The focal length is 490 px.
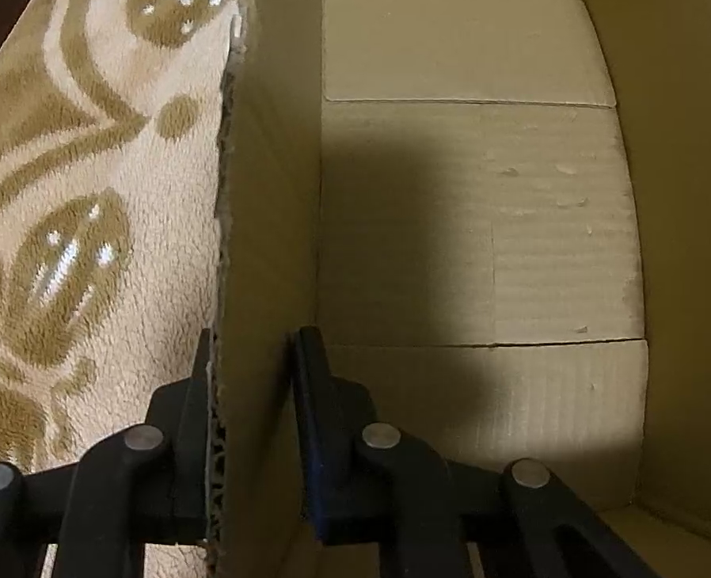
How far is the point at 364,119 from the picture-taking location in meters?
0.193

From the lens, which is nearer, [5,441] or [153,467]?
[153,467]

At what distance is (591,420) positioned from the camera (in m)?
0.173

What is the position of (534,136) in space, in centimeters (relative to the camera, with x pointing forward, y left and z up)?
(19.0, -7.8, 6.1)

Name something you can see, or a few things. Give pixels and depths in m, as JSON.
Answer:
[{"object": "open cardboard box", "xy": [489, 193], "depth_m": 0.188}]

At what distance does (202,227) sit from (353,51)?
0.102 metres

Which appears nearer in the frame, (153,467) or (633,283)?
(153,467)

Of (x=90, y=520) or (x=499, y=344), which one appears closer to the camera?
(x=90, y=520)

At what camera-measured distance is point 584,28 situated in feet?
0.642

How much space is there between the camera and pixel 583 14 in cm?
19.6

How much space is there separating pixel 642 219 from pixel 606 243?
20mm

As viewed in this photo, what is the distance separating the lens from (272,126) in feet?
0.351

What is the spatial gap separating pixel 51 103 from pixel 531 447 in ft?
0.991

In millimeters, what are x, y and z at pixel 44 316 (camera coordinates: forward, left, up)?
(201, 147, -18)

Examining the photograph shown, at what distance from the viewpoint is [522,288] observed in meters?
0.182

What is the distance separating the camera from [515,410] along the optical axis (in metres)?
0.174

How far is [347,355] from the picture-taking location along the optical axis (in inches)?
7.09

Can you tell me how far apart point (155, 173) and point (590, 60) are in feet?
0.702
